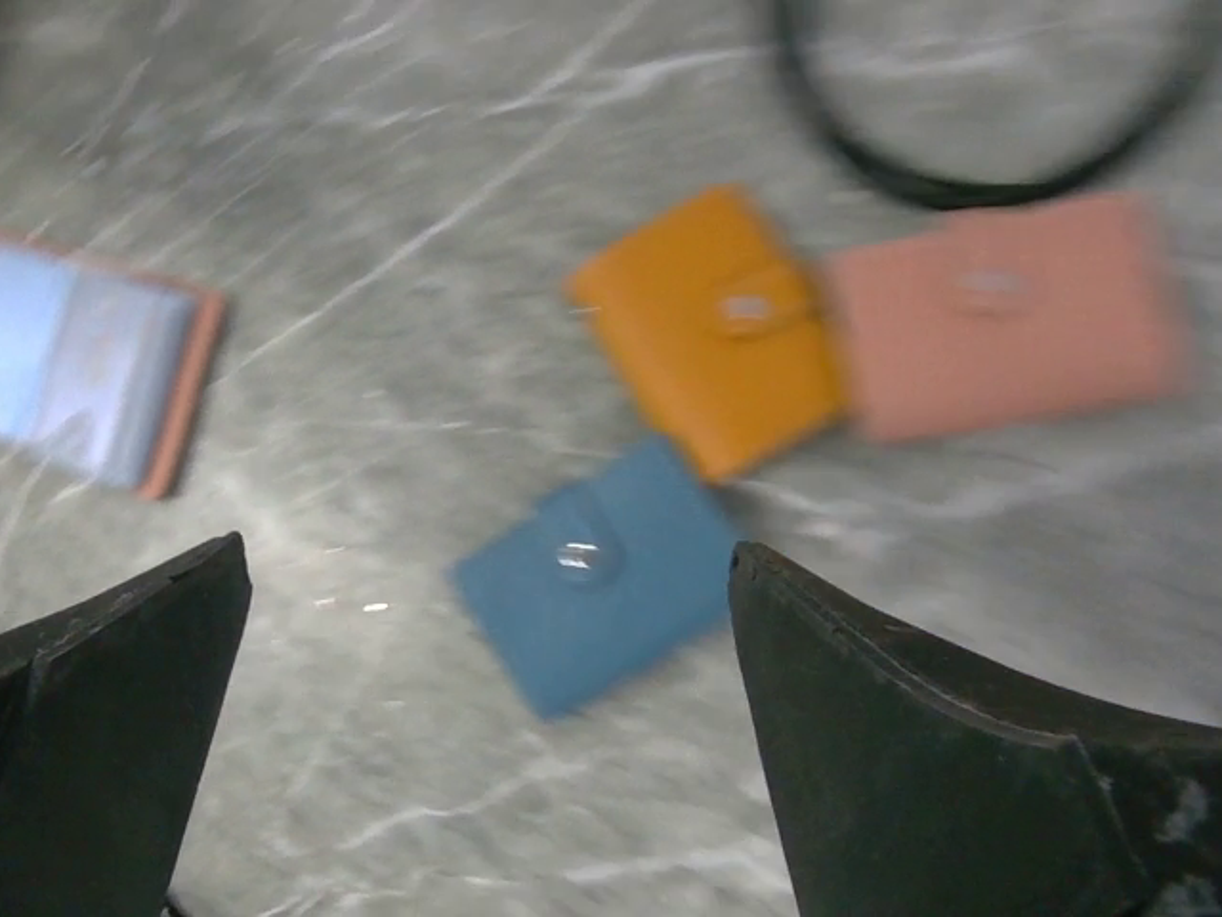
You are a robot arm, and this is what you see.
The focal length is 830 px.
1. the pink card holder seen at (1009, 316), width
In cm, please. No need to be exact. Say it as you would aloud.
Eight centimetres
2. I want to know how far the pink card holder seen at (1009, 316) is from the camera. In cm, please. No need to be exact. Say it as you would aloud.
Thirty centimetres
